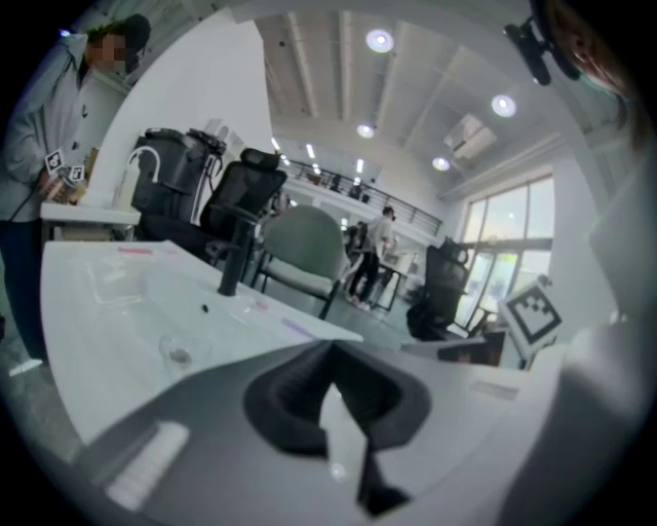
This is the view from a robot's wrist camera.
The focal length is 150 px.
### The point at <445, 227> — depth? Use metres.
4.87

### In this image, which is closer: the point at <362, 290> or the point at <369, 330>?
point at <369, 330>

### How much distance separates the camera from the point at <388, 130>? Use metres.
4.71

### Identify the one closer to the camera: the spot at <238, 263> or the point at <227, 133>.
spot at <238, 263>

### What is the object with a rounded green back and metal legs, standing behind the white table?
A chair

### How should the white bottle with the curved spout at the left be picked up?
Grip its body gently and keep it upright

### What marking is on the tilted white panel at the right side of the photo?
It has a black and white square marker pattern, like a fiducial tag.

